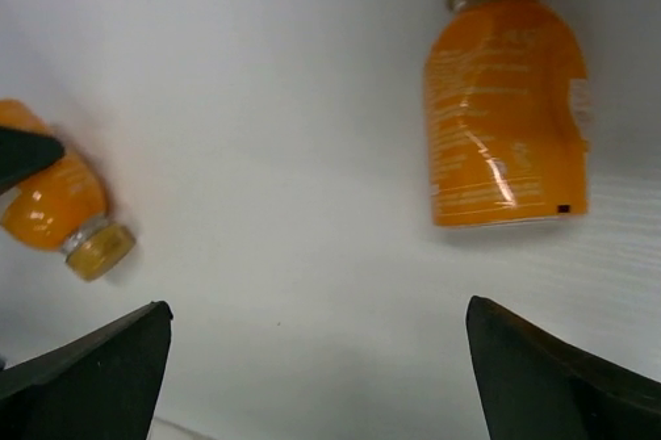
**Question:** If a box is put right beside the yellow cap at (107,247) on its left-hand side in the picture, is it horizontally closer to the orange-capped bottle at (507,100) than the yellow cap at (107,247) is?
**Answer:** no

**Question:** A caption banner slides in from one edge of the photo. From which edge, top or bottom, must it come to cover the yellow cap at (107,247) before the orange-capped bottle at (507,100)?
**Answer:** bottom

**Question:** If this picture were projected onto a screen, which side would the orange-capped bottle at (507,100) be on for the audience in front: left or right?
**Answer:** right

**Question:** If a depth cutoff kept only the closer of the yellow cap at (107,247) and the orange-capped bottle at (507,100), would the yellow cap at (107,247) be kept?
**Answer:** no

**Question:** From the camera's view, which side of the gripper, right or left, is the same side the yellow cap at (107,247) is on?
**Answer:** left

**Question:** Would the lens need a longer focus distance for the orange-capped bottle at (507,100) than for the yellow cap at (107,247)?
**Answer:** no

